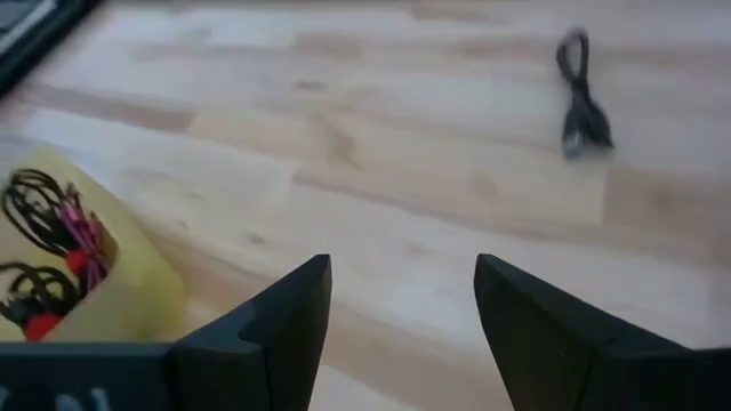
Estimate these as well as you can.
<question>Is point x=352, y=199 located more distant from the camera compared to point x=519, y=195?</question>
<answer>Yes.</answer>
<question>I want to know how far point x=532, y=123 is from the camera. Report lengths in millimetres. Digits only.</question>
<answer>279</answer>
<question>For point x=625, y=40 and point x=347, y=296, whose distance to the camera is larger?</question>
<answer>point x=625, y=40</answer>
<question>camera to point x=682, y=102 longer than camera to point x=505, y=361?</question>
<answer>Yes.</answer>
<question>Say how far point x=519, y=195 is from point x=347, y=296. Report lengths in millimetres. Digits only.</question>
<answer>135</answer>
